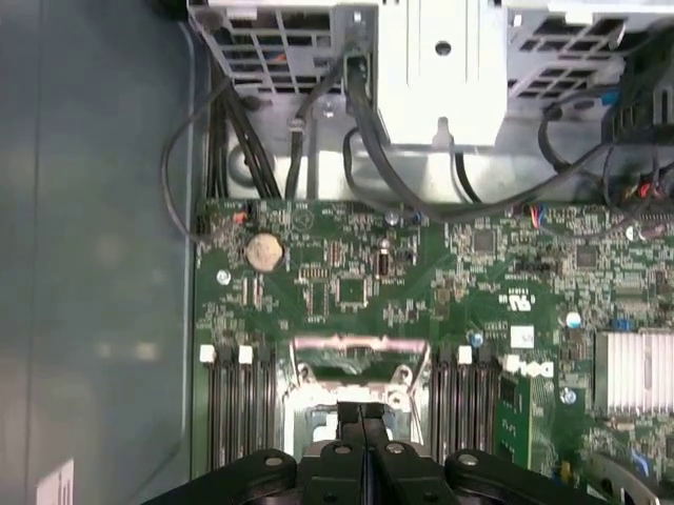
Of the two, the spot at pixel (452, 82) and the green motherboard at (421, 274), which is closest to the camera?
The spot at pixel (452, 82).

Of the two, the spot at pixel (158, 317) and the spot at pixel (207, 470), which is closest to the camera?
The spot at pixel (158, 317).

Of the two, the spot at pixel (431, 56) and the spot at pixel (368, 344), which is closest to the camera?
The spot at pixel (431, 56).

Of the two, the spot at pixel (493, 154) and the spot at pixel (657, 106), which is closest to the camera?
The spot at pixel (657, 106).

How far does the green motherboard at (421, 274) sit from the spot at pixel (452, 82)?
Approx. 4.3 inches.

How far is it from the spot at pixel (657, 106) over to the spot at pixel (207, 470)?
Approx. 10.7 inches.

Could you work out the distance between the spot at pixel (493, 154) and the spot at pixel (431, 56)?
Approx. 4.4 inches.

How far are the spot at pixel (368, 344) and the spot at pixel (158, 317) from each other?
Approx. 4.3 inches.

